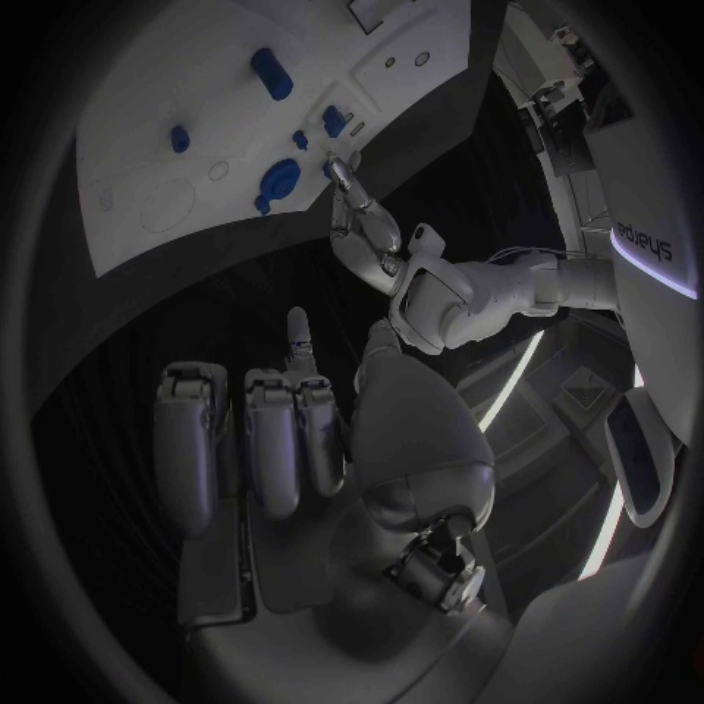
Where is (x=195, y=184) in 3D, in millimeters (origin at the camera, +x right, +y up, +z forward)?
(-159, 141, 141)

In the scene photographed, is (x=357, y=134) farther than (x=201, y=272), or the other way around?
(x=201, y=272)

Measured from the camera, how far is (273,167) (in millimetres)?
207

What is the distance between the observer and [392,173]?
1.611 ft

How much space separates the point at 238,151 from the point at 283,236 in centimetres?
33.7

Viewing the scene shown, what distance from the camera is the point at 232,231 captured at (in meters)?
0.273

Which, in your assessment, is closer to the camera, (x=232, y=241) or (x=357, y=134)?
(x=357, y=134)

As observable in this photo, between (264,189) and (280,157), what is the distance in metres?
0.042

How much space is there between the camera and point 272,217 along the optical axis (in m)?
0.331

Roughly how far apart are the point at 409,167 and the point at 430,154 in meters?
0.078

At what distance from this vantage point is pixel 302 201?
0.351 metres

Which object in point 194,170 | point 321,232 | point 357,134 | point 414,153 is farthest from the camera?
point 321,232

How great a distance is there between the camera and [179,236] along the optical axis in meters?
0.181

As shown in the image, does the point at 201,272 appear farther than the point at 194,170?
Yes

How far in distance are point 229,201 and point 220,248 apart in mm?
109

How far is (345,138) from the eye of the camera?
0.743ft

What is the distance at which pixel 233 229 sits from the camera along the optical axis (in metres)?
0.272

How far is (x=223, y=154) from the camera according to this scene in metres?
0.125

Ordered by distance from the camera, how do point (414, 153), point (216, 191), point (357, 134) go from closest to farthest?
point (216, 191), point (357, 134), point (414, 153)

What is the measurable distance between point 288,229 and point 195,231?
0.864 feet

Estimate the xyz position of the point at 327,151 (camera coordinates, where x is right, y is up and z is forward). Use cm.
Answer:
(-2.9, 23.4, 23.1)

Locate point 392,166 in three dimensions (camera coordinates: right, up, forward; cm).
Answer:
(12.3, 40.5, 44.0)

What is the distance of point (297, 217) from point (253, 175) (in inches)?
8.76
